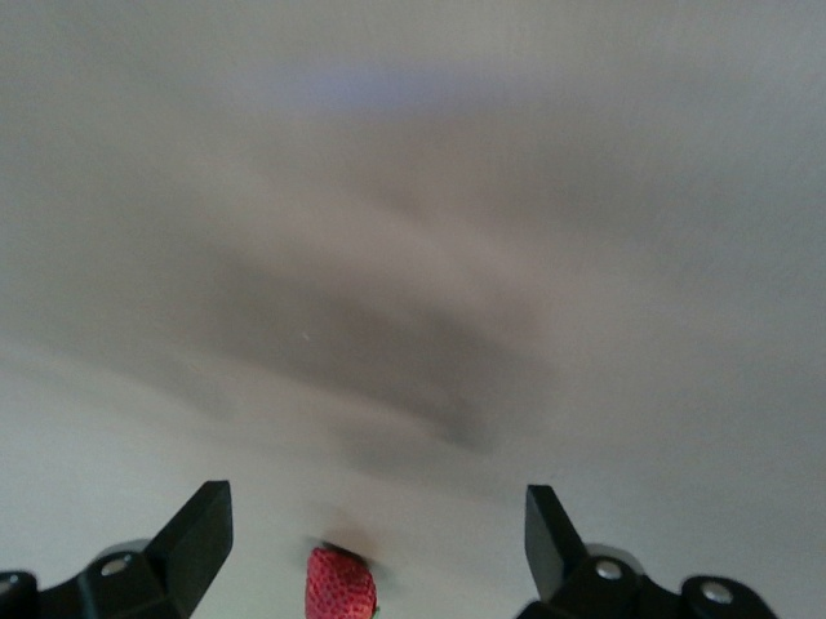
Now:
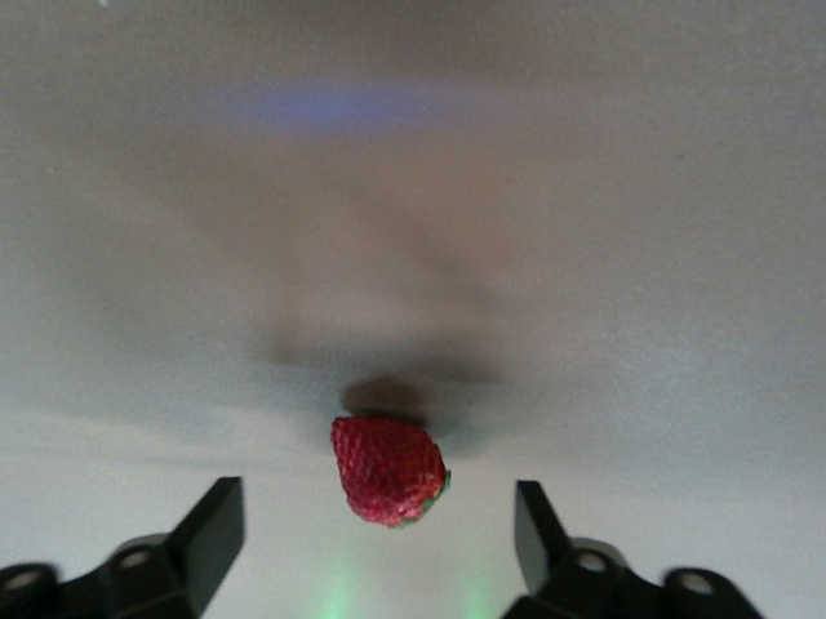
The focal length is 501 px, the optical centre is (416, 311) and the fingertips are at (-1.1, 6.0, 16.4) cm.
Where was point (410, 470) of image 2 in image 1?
[356, 601]
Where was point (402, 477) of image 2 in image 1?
[349, 605]
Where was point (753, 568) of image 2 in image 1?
out of view
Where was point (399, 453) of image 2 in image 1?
[352, 586]
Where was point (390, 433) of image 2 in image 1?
[349, 571]
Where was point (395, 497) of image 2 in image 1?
[342, 615]
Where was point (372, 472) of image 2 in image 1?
[331, 596]
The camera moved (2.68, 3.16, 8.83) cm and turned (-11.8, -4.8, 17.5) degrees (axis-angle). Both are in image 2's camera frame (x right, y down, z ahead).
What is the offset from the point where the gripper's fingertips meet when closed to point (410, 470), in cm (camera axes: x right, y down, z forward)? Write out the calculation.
In image 1: (356, 601)
Lens distortion: small
Without the rotation = (356, 601) rotated by (11.8, 4.8, -17.5) degrees = (468, 476)
Parallax in x = 468 - 410 = 58 px
Pixels from centre = 468 - 416 = 52 px
Depth = (focal length * move right - pixels from centre * move ahead) / parallax = (501 * 2.68 - 52 * 8.83) / 58 = (1342.68 - 459.16) / 58 = 883.52 / 58 = 15.2 cm
Right of the camera = (x - centre x) * depth / focal length = (410 - 416) * 15.2 / 501 = -0.2 cm
Down from the camera = (y - centre y) * depth / focal length = (470 - 311) * 15.2 / 501 = 4.8 cm
Offset = (right, down, depth) - fingertips = (-0.2, 4.8, 15.2) - (-1.1, 6.0, 16.4) = (0.9, -1.2, -1.2) cm
Between the fingers? maybe
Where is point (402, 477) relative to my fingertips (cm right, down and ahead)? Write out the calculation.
In image 1: (349, 605)
Lens distortion: small
Without the rotation = (349, 605) rotated by (11.8, 4.8, -17.5) degrees = (463, 480)
Parallax in x = 463 - 402 = 61 px
Pixels from centre = 463 - 416 = 47 px
Depth = (focal length * move right - pixels from centre * move ahead) / parallax = (501 * 2.68 - 47 * 8.83) / 61 = (1342.68 - 415.01) / 61 = 927.67 / 61 = 15.2 cm
Right of the camera = (x - centre x) * depth / focal length = (402 - 416) * 15.2 / 501 = -0.4 cm
Down from the camera = (y - centre y) * depth / focal length = (477 - 311) * 15.2 / 501 = 5.0 cm
Offset = (right, down, depth) - fingertips = (-0.4, 5.0, 15.2) - (-1.1, 6.0, 16.4) = (0.7, -1.0, -1.2) cm
Between the fingers? maybe
